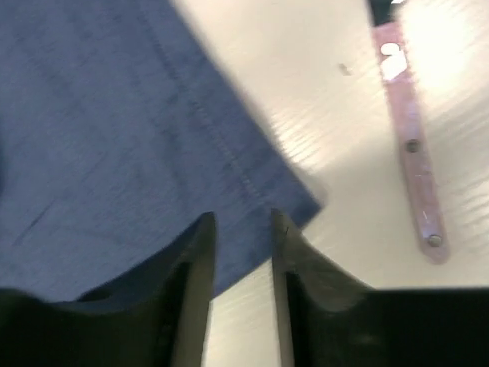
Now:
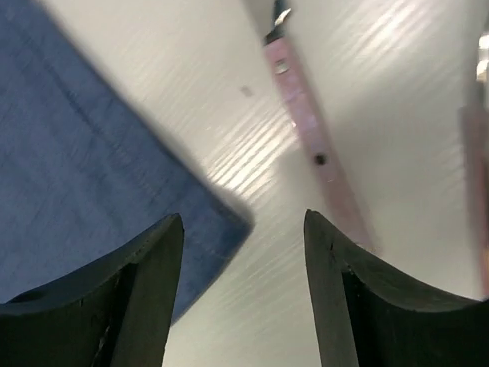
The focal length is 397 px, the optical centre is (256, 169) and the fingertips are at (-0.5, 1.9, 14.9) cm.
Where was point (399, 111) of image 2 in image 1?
out of view
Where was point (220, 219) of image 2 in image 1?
[294, 192]
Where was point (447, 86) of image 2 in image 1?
out of view
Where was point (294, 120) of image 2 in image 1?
[391, 104]
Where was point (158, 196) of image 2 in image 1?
[235, 160]
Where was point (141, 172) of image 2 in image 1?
[221, 135]
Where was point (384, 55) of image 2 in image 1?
out of view
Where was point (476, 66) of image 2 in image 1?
out of view
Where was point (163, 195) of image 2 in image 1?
[241, 160]
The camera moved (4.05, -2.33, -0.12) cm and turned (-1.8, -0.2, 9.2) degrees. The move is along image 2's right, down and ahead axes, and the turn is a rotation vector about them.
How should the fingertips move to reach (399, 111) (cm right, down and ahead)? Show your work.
Match in image 1: out of view, so can't triangulate
Depth ≈ 17.5 cm
Right of the camera = (x - centre x) * depth / focal length = (399 - 256) * 17.5 / 397 = 6.3 cm
Down from the camera = (y - centre y) * depth / focal length = (111 - 169) * 17.5 / 397 = -2.6 cm
From the fingertips = (right, down, depth) - fingertips = (6.3, -2.6, 17.5) - (-0.5, 1.9, 14.9) = (6.8, -4.5, 2.6) cm
Between the fingers? no
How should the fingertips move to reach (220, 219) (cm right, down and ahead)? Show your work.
Match in image 1: (294, 192)
Lens distortion: small
With the camera's turn undone = (294, 192) rotated by (1.8, 0.2, -9.2) degrees = (298, 173)
Parallax in x = 298 - 220 = 78 px
Pixels from centre = 298 - 256 = 42 px
Depth = (focal length * move right - pixels from centre * move ahead) / parallax = (397 * 4.05 - 42 * (-0.12)) / 78 = (1607.85 - (-5.04)) / 78 = 1612.89 / 78 = 20.7 cm
Right of the camera = (x - centre x) * depth / focal length = (220 - 256) * 20.7 / 397 = -1.9 cm
Down from the camera = (y - centre y) * depth / focal length = (219 - 169) * 20.7 / 397 = 2.6 cm
From the fingertips = (right, down, depth) - fingertips = (-1.9, 2.6, 20.7) - (-0.5, 1.9, 14.9) = (-1.4, 0.7, 5.8) cm
Between the fingers? no
